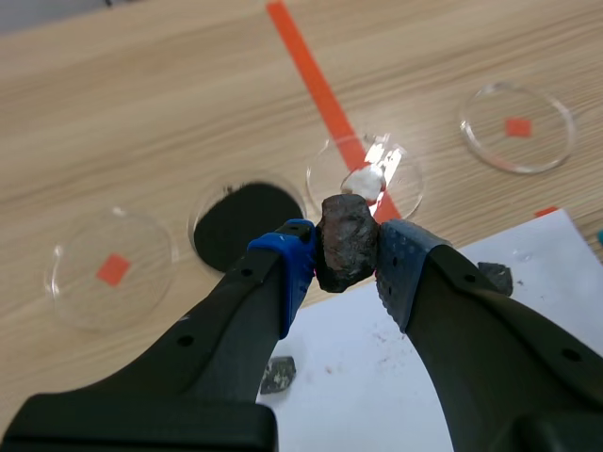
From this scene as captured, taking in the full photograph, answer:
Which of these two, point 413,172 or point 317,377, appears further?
point 413,172

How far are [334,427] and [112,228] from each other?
21.4 centimetres

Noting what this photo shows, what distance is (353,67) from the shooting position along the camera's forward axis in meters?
0.350

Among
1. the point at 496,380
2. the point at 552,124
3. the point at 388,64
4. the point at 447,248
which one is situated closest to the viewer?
the point at 496,380

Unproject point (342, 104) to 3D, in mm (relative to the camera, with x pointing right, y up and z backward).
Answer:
(34, 114, -330)

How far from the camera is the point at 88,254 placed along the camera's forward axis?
0.901 ft

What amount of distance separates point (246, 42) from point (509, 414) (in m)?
0.383

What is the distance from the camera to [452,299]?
0.324 ft

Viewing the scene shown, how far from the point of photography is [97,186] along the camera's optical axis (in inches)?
11.83

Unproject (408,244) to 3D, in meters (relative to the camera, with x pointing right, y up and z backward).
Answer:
(0.034, -0.004, -0.121)

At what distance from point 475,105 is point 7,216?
40.2 centimetres

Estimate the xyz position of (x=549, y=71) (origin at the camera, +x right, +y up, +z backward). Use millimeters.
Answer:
(228, 151, -342)

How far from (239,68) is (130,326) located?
25.0cm

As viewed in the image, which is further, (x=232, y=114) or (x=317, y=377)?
(x=232, y=114)

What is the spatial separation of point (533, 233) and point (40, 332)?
0.357 metres

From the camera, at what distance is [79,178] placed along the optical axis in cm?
30.5

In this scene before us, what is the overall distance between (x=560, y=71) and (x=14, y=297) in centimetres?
49.4

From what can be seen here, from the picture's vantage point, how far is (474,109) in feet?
1.064

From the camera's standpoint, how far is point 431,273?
0.110 metres

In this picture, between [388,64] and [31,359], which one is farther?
[388,64]

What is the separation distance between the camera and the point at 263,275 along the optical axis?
4.08 inches

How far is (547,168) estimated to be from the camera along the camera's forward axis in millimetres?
296

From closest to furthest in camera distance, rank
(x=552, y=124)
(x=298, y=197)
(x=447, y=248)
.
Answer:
1. (x=447, y=248)
2. (x=298, y=197)
3. (x=552, y=124)
